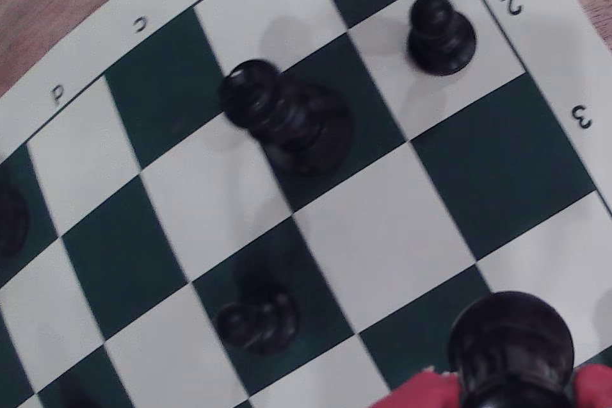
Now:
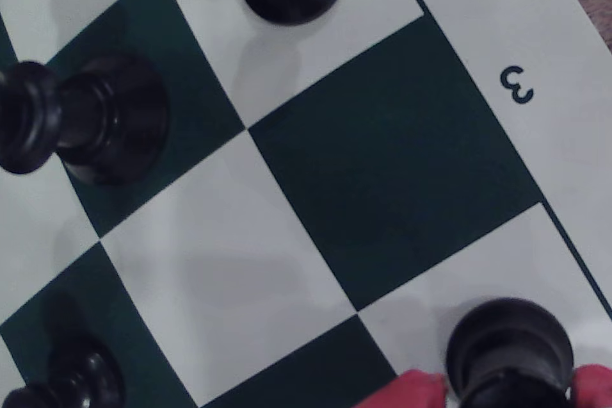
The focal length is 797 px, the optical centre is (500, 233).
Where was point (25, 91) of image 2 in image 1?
[285, 91]
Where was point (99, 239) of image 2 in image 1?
[291, 214]
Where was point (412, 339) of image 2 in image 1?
[513, 280]
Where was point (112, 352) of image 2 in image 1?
[292, 295]
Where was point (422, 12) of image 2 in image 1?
[523, 71]
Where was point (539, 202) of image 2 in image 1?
[594, 191]
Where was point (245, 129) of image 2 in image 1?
[407, 141]
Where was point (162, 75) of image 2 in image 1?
[346, 104]
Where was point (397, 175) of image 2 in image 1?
[506, 173]
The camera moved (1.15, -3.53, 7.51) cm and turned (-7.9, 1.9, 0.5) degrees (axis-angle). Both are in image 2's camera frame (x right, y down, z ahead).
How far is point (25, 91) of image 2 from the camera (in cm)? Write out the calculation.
Match in image 1: (285, 91)
Lens distortion: too large to triangulate
Estimated depth ~ 8.9 cm
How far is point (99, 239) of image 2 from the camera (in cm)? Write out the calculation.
Match in image 1: (291, 214)
Lens distortion: too large to triangulate
Estimated depth ~ 13.2 cm
